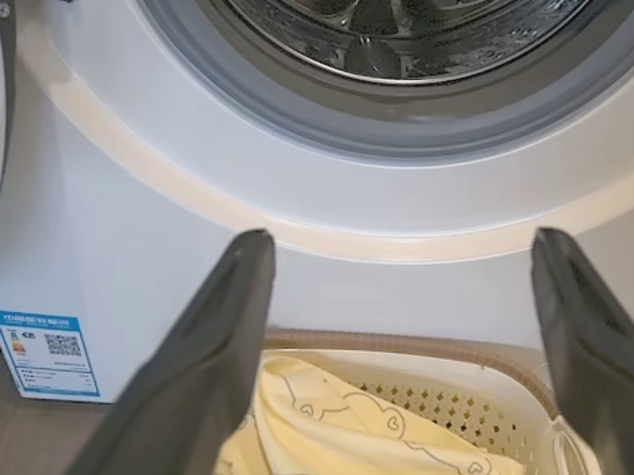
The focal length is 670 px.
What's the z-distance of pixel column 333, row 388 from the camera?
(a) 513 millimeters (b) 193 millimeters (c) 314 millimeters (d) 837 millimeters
a
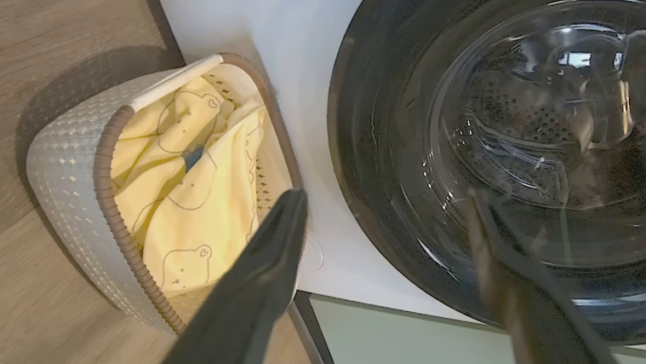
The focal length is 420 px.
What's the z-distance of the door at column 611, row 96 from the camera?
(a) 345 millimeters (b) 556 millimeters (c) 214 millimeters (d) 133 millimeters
a
